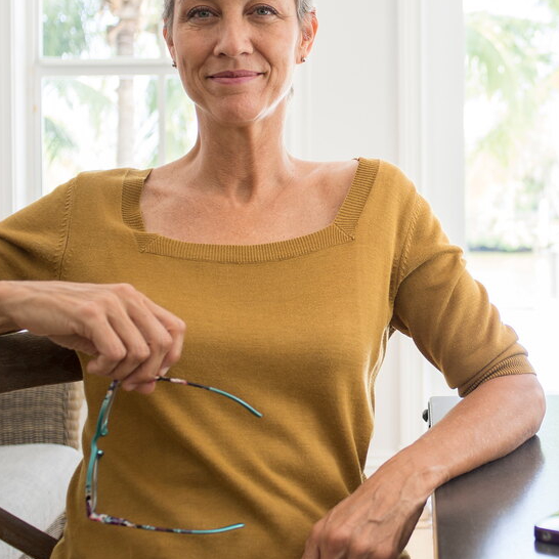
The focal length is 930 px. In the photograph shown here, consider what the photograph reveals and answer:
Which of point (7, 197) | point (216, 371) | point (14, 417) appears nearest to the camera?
point (216, 371)

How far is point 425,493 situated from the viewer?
3.30 ft

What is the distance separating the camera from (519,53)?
3.26 metres

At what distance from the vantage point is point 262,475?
110 centimetres

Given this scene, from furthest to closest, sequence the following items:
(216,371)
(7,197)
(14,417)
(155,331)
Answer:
(7,197), (14,417), (216,371), (155,331)

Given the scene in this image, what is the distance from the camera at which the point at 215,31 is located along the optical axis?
4.23 ft

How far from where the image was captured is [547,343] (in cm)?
335

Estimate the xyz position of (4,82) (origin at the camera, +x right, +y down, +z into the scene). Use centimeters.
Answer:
(-93, -67, 315)

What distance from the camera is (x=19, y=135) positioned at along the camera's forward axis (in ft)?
10.6

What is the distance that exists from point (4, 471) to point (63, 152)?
1516mm

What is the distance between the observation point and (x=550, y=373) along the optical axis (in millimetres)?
3361

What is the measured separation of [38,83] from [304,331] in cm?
241

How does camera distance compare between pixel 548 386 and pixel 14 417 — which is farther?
pixel 548 386

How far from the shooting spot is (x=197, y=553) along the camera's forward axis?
107 cm

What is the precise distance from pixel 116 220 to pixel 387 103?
2.04 m

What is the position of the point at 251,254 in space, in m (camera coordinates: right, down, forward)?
(-0.04, -0.03, 1.21)

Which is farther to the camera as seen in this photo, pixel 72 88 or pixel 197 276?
pixel 72 88

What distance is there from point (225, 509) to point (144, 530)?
0.09 meters

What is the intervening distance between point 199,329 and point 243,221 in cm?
21

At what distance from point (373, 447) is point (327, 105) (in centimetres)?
118

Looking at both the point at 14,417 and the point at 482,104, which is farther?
the point at 482,104

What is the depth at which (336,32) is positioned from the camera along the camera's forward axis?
10.2 feet

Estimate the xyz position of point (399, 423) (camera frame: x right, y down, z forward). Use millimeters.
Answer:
(412, 491, 3204)
